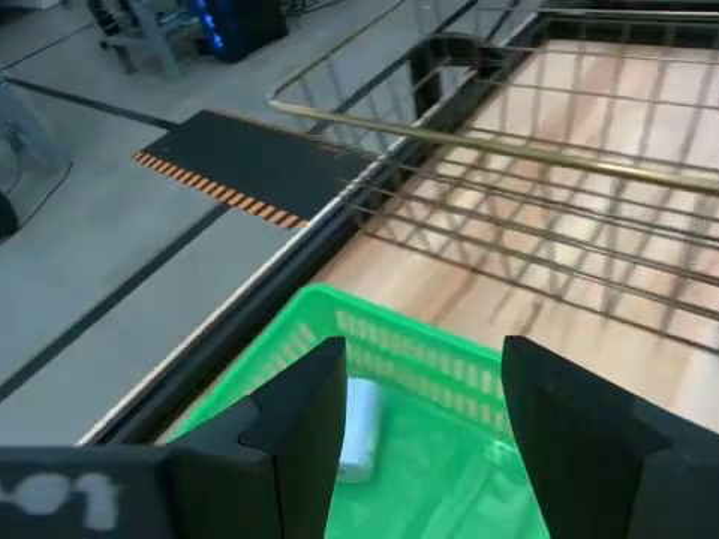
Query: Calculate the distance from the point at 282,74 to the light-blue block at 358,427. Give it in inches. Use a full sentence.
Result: A straight line from the point at 282,74 to the light-blue block at 358,427 would be 111.4 in long.
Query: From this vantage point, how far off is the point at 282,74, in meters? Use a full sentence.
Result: In camera coordinates, the point at 282,74 has a depth of 2.760 m.
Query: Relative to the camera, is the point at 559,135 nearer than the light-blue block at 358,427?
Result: No
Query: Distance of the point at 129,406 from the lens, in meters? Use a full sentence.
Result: From where the picture was taken, the point at 129,406 is about 0.284 m away.
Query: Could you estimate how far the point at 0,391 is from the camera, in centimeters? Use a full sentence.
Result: The z-distance from the camera to the point at 0,391 is 152.2 cm.
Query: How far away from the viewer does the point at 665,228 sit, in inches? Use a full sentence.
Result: Relative to the camera, the point at 665,228 sits at a depth of 11.4 in.
